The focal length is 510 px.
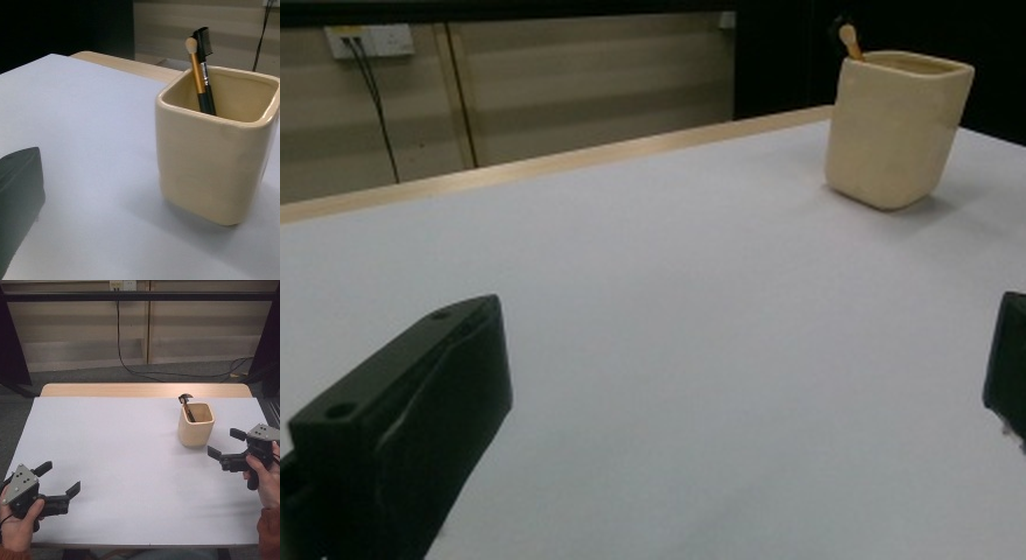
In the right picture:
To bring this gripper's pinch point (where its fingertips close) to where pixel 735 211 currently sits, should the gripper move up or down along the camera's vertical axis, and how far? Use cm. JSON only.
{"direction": "up", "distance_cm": 6.4}

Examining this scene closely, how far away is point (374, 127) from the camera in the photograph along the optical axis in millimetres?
1336

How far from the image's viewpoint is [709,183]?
0.457 metres

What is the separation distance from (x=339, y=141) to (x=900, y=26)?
1.358m

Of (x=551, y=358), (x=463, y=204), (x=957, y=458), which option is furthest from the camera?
(x=463, y=204)

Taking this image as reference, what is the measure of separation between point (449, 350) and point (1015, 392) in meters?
0.091

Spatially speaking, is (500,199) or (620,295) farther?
(500,199)

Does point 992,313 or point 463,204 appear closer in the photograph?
point 992,313

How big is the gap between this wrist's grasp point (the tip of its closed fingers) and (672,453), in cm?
12.6

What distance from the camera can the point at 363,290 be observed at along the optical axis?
1.054ft

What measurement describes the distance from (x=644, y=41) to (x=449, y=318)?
1.714m

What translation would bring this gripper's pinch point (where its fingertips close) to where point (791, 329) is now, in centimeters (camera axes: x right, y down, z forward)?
(6.1, 2.1, 17.3)

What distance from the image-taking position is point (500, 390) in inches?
3.42

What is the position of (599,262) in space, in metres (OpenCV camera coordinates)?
(-0.035, -0.012, 0.346)

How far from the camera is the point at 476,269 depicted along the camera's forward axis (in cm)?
34.0

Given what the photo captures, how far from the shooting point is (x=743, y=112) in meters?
1.511

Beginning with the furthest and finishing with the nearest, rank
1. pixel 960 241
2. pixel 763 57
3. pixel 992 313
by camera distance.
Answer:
pixel 763 57 → pixel 960 241 → pixel 992 313

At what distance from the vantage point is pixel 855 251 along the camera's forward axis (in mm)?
358

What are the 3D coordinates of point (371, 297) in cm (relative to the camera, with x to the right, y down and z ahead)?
(-16.6, 1.0, 31.5)

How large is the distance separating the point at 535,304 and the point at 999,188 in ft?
1.416

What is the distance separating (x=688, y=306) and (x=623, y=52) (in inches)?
58.55

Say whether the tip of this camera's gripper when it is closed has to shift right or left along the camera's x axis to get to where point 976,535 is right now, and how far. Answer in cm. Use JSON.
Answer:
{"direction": "right", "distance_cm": 10.5}

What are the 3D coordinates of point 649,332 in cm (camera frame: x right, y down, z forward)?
(-0.1, 2.9, 28.6)

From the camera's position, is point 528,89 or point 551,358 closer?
point 551,358

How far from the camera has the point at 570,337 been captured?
0.283 m

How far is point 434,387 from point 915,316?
0.961 feet

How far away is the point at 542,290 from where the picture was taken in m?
0.320
